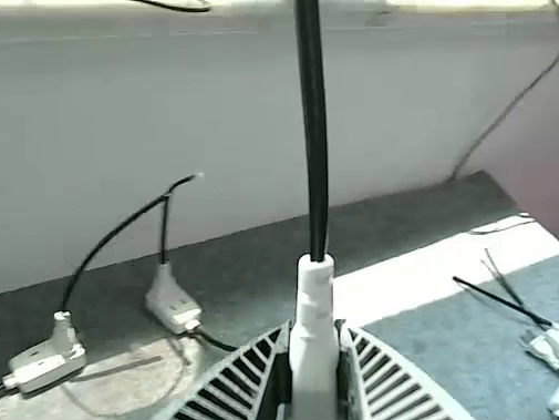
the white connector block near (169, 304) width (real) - 0.038 metres.
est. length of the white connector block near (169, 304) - 0.064 metres.
